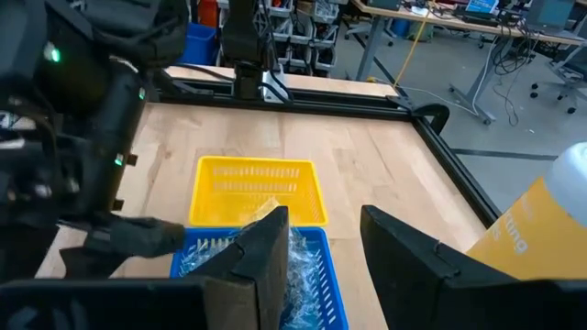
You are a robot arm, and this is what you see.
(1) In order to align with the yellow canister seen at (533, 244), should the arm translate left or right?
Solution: Right
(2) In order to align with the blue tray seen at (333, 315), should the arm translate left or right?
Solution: Right
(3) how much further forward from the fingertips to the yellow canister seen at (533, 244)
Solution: 10 cm
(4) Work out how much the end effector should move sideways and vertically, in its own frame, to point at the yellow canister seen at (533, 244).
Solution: Right 18 cm / down 8 cm
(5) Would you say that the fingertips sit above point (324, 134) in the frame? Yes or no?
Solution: No
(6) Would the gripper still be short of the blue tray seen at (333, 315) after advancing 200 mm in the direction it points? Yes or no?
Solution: No
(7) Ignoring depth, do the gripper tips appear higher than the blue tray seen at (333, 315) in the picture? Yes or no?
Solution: Yes
